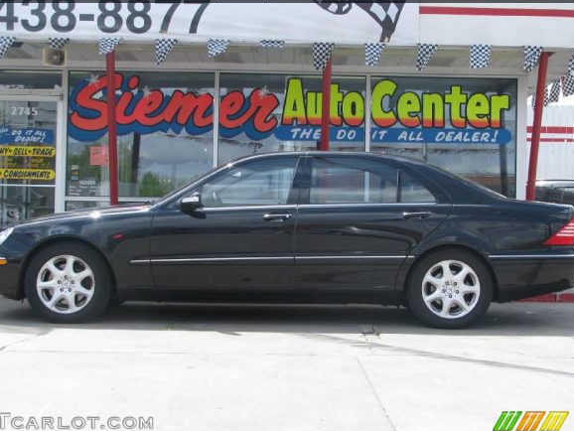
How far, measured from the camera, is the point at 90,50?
10283 mm

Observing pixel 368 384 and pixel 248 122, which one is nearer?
pixel 368 384

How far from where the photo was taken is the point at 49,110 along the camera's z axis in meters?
10.9

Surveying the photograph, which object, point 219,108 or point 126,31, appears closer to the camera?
point 126,31

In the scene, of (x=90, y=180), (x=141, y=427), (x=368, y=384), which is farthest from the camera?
(x=90, y=180)

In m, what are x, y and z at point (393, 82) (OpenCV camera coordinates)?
(1.63, -2.03, 10.95)

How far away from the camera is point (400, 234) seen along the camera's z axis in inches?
265

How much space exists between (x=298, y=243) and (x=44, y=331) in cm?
250

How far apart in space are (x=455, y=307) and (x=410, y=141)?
4.59m

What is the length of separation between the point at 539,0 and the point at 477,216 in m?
3.77

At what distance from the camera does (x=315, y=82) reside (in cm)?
1097

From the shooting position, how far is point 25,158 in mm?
10839

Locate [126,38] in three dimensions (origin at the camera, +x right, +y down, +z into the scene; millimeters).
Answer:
(-1992, -2202, 8847)

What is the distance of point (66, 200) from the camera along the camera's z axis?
10.8 meters

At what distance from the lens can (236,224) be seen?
6.74 meters

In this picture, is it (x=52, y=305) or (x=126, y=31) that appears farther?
(x=126, y=31)

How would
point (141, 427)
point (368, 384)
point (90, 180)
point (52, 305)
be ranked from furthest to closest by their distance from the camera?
point (90, 180) → point (52, 305) → point (368, 384) → point (141, 427)

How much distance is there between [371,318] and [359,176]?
5.50 ft

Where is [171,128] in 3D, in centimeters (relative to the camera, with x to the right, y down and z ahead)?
(-177, -133, 1089)

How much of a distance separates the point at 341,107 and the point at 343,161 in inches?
164

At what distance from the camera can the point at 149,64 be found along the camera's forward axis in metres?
10.8

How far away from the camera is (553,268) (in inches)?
266

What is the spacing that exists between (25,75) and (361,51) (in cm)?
513
